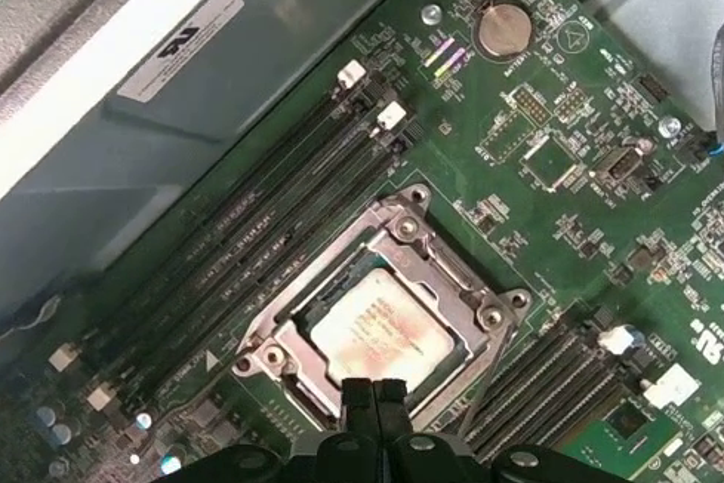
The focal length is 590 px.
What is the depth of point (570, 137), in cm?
22.5
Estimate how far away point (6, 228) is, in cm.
12.8
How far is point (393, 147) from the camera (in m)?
0.22
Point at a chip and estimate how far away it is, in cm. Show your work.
Pixel: (378, 334)
Edge pixels: (337, 302), (418, 384)
Apparent size = √((418 − 337)² + (384 − 302)²) = 115 px
Actual size ≈ 4.3 cm
Depth = focal length × actual size ÷ apparent size = 590 × 4.3 ÷ 115 = 22.1 cm
